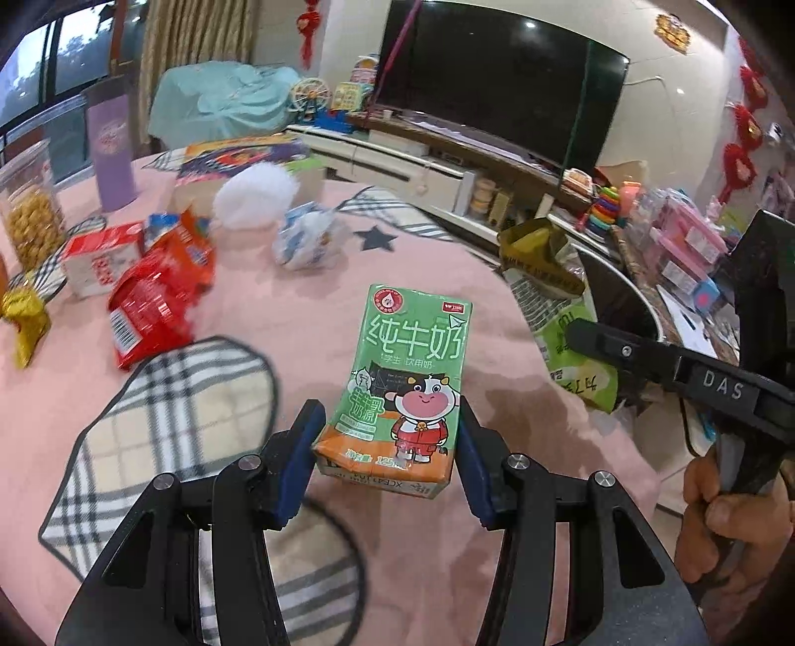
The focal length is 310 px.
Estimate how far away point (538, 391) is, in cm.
19.3
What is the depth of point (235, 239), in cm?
26.0
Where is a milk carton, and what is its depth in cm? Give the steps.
Location: (405, 382)
Opposite edges: (348, 380), (460, 402)
Size in the image = sqrt((460 - 348)^2 + (402 - 380)^2) = 114 px
Actual size: about 4.1 cm
Depth = focal length * actual size / size in the image = 310 * 4.1 / 114 = 11.1 cm
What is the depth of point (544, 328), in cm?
15.4
